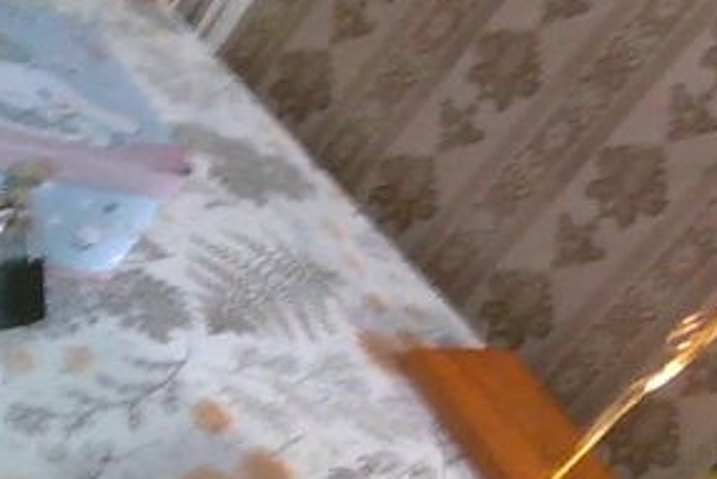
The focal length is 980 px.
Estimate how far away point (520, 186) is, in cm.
79.9
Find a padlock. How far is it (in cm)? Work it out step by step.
Pixel: (13, 299)
Edge pixels: (11, 184), (11, 327)
Size in the image = 327 − 184 = 143 px
Real size ≈ 6.1 cm
Distance = focal length × real size ÷ size in the image = 980 × 6.1 ÷ 143 = 41.8 cm
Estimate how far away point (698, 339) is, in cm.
60.2
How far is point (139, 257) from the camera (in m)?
0.53
